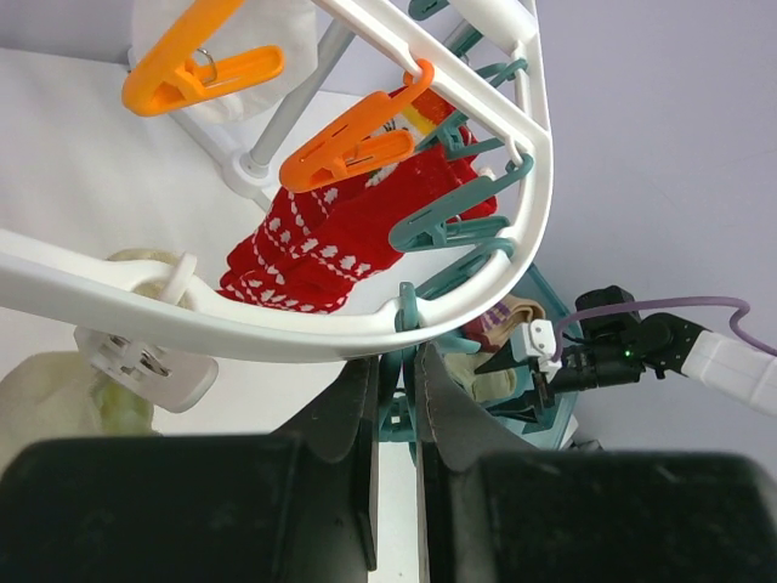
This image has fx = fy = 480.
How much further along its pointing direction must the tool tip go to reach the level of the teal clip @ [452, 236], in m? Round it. It's 0.07 m.
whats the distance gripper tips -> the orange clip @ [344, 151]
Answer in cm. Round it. 9 cm from the fingertips.
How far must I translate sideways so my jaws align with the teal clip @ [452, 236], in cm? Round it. Around 2 cm to the right.
